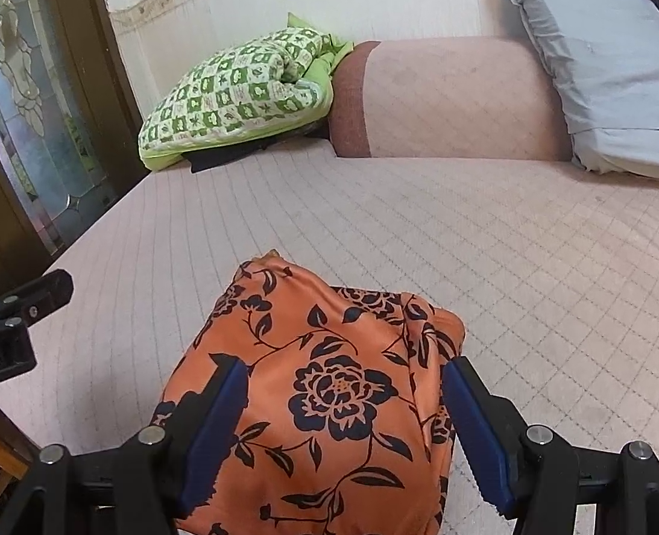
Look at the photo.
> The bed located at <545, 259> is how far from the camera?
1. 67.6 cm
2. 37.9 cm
2
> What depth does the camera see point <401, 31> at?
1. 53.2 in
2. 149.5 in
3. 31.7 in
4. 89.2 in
3
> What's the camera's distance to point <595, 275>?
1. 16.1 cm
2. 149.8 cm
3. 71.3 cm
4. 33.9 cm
4
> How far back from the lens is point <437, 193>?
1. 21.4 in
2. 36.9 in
1
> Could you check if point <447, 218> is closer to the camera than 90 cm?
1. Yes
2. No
1
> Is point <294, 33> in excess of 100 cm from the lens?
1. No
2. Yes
1
